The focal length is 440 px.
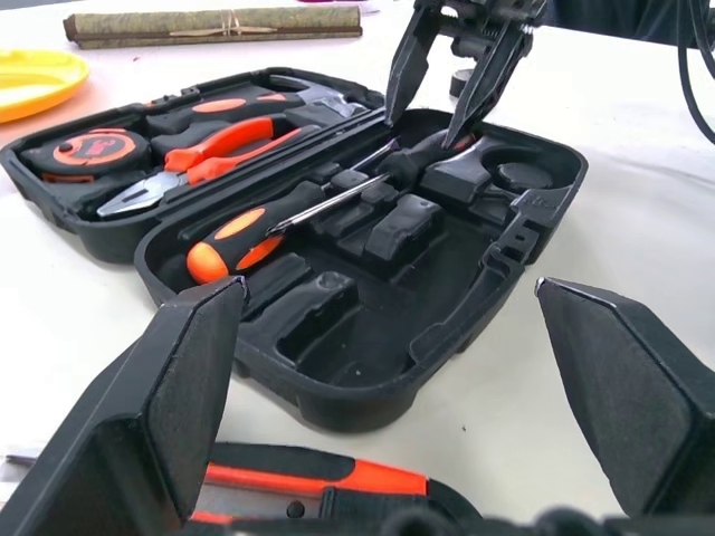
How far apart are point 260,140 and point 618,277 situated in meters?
0.229

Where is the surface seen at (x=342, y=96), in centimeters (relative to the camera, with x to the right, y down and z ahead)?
(-1.3, -13.9, 35.7)

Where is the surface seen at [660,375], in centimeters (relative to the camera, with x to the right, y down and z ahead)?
(4.3, 1.5, 6.3)

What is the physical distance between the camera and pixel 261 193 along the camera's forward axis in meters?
0.237

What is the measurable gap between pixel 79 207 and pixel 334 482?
0.184 metres

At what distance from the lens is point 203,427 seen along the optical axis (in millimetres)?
76

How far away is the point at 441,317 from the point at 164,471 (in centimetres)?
14.3

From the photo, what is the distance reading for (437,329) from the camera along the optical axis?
163 mm

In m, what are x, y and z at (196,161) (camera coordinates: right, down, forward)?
(-0.094, -0.062, 0.256)

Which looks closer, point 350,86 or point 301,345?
point 301,345

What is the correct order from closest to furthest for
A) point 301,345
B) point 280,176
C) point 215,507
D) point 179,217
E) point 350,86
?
point 215,507, point 301,345, point 179,217, point 280,176, point 350,86

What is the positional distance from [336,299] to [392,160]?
0.114m

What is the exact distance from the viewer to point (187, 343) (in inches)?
2.77

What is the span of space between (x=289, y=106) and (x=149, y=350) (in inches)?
11.76

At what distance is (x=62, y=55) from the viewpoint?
0.428m

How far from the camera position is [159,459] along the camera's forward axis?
0.061 metres

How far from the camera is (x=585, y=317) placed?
0.084 metres

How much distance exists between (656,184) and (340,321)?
258mm

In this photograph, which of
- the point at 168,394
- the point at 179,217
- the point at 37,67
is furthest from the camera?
the point at 37,67

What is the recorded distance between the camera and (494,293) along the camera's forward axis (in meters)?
0.173

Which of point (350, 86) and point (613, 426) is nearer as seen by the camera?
point (613, 426)

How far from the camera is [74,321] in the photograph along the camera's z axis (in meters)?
0.188

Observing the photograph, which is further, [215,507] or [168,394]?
[215,507]
